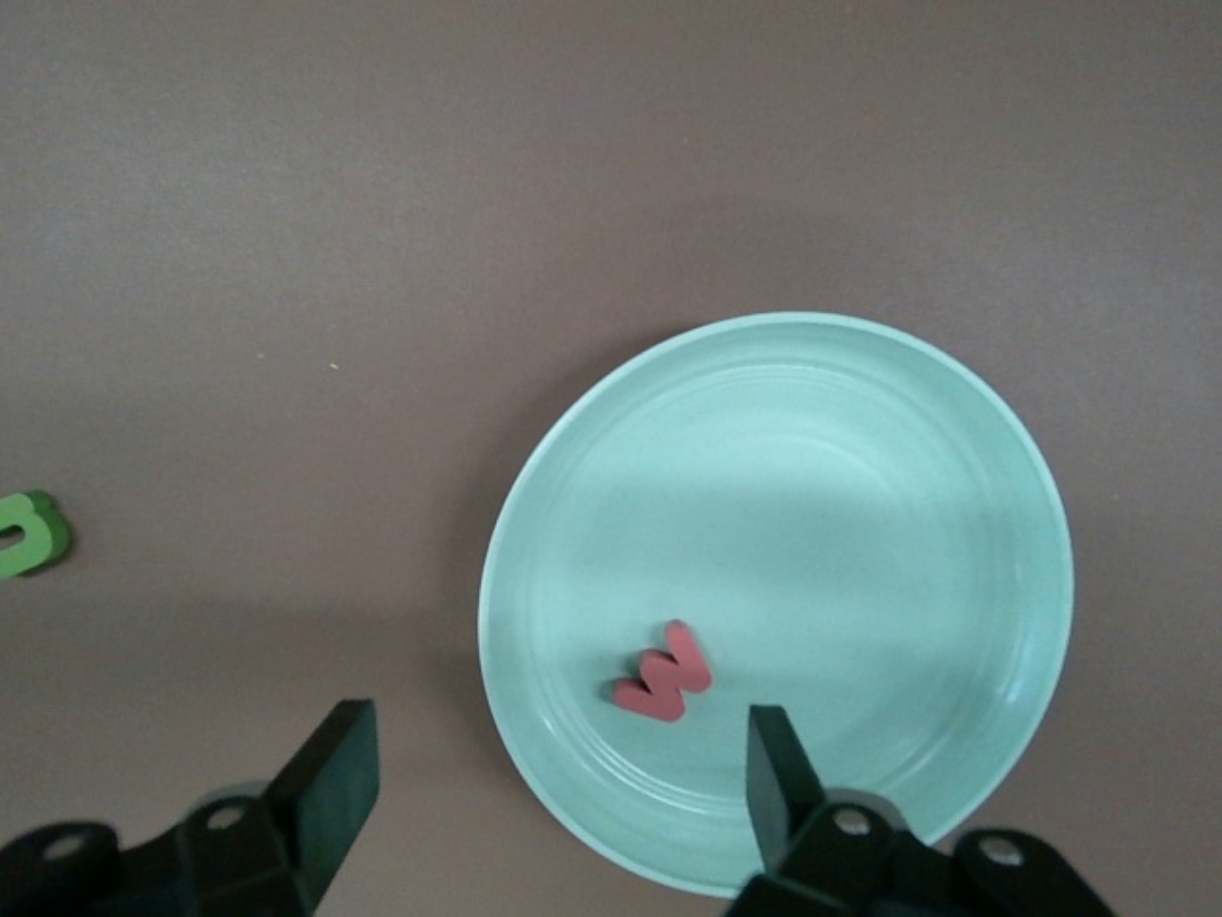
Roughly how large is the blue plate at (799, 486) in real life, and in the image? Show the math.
Actual size: about 19.6 cm
Opposite edges: (483, 672), (1065, 518)
Size in the image = sqrt((1065 - 483)^2 + (672 - 518)^2) = 602 px
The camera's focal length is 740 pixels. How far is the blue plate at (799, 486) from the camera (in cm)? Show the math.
Distance from the camera = focal length * actual size / size in the image = 740 * 19.6 / 602 = 24.1 cm
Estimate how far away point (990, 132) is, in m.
0.250
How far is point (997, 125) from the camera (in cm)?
25.0
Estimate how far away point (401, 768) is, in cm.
26.2
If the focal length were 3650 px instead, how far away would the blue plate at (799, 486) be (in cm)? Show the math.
Distance from the camera = focal length * actual size / size in the image = 3650 * 19.6 / 602 = 118.8 cm
